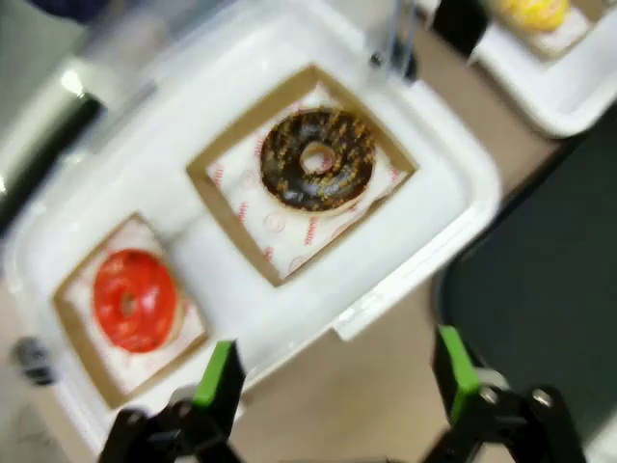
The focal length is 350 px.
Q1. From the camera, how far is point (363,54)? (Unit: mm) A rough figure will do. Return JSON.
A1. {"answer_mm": 281}

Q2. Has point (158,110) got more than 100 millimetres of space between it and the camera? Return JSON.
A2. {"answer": true}

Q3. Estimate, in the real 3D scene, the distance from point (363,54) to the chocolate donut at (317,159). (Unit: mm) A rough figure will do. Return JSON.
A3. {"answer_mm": 112}

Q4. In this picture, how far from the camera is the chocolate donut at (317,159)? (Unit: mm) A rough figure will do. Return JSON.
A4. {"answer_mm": 267}

